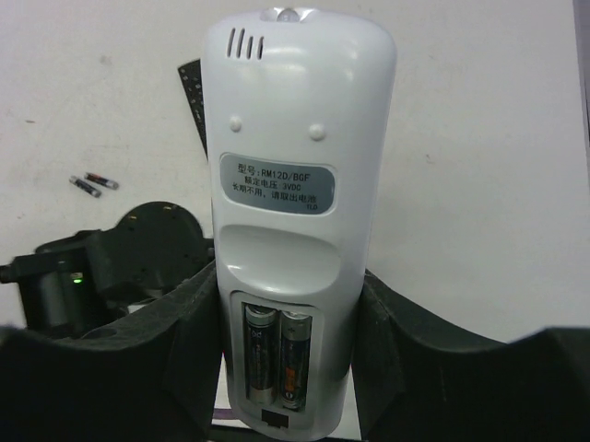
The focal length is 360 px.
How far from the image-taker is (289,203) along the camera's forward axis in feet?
0.27

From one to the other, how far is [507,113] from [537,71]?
70mm

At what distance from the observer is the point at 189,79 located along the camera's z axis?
461 mm

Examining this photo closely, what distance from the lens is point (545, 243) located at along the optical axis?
0.41 meters

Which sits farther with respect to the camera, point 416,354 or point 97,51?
point 97,51

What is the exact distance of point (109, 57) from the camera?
490 millimetres

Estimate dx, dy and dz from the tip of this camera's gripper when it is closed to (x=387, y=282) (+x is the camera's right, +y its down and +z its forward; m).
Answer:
(0.109, 0.052, 0.259)

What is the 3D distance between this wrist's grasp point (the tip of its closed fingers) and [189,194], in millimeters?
324

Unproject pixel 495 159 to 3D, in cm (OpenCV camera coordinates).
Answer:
(24.0, -7.1, 42.7)

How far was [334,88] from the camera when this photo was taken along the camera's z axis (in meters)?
0.07

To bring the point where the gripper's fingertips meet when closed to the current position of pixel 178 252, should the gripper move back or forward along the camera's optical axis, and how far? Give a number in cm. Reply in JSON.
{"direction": "forward", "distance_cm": 7.3}

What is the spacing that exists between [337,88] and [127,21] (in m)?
0.55

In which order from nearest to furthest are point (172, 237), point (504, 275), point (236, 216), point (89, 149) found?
point (236, 216)
point (172, 237)
point (504, 275)
point (89, 149)

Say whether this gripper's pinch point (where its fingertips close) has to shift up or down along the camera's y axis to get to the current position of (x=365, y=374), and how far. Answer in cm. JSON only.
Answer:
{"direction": "down", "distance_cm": 2.3}

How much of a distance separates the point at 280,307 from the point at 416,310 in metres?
0.03

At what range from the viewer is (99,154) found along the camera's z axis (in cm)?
46.4

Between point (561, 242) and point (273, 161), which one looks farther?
point (561, 242)

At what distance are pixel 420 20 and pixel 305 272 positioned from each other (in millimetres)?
495

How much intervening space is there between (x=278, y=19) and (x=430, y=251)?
0.38m

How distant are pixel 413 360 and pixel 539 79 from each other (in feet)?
1.69

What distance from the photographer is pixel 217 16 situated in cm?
49.1

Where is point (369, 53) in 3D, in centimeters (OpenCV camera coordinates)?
(1.5, -3.3, 7.1)

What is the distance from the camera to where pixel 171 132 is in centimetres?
46.3

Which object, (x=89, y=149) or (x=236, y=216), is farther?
(x=89, y=149)

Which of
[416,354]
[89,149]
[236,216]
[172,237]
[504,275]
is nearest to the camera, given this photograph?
[416,354]

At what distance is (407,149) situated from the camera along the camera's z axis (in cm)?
43.7

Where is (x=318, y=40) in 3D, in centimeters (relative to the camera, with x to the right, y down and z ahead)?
(0.5, -3.5, 7.0)
